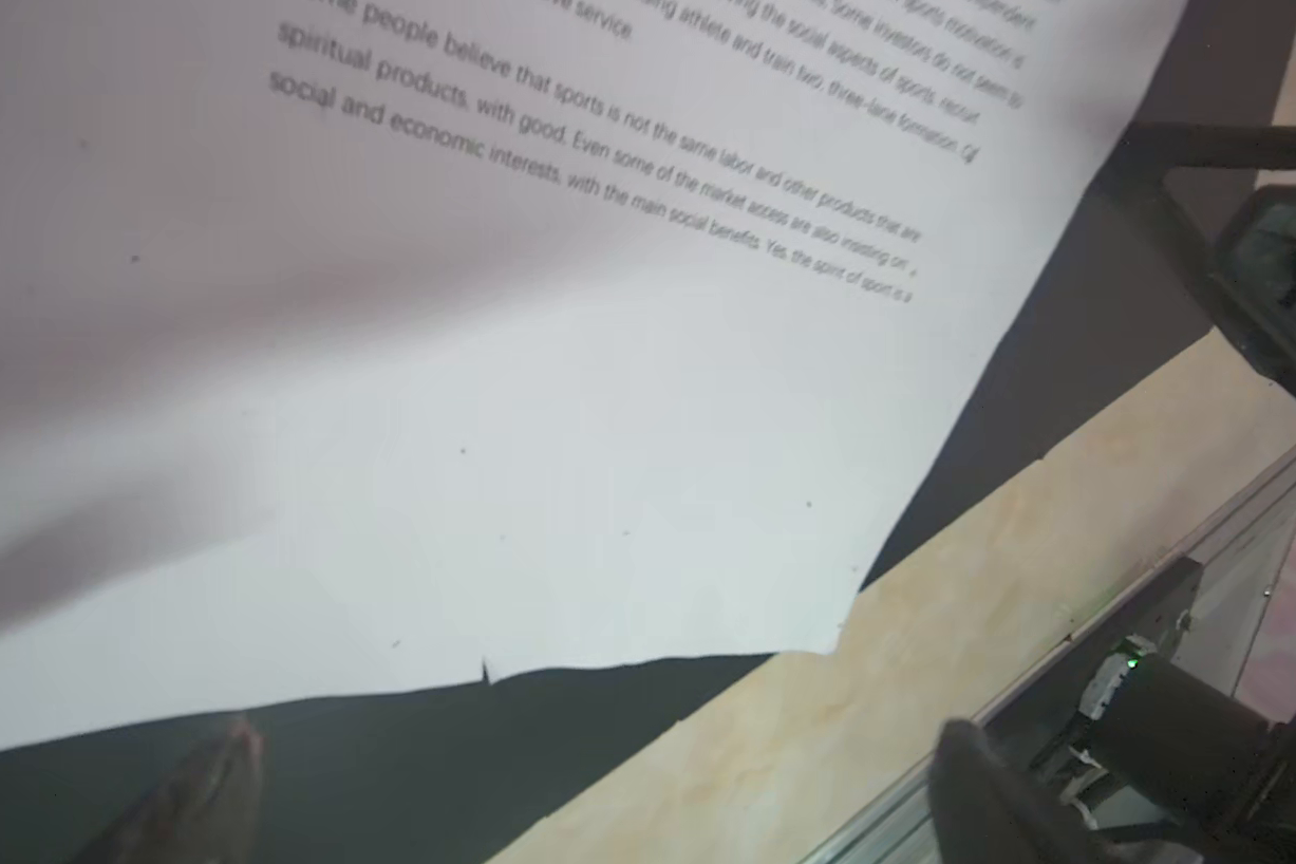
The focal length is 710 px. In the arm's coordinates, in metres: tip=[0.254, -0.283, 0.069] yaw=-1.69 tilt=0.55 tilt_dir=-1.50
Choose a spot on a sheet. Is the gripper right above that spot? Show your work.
Sheet: at (546, 95)
Where the gripper would land: (434, 541)
Error right in the picture ≈ 0.025 m
Error up in the picture ≈ 0.077 m
Picture right, in the arm's axes = (cos(yaw), sin(yaw)) = (cos(-1.69), sin(-1.69)) = (-0.119, -0.993)
Picture up, in the arm's axes = (-sin(yaw), cos(yaw)) = (0.993, -0.119)
Move = error right · picture right + error up · picture up = 0.025 · (-0.119, -0.993) + 0.077 · (0.993, -0.119) = (0.073, -0.034) m
New position = tip + move = (0.254, -0.283) + (0.073, -0.034) = (0.327, -0.317) m
Length of the move = √(0.073² + (-0.034)²) = 0.081 m
Lined up (within 0.02 m)? 0.081 ≥ 0.02, so no
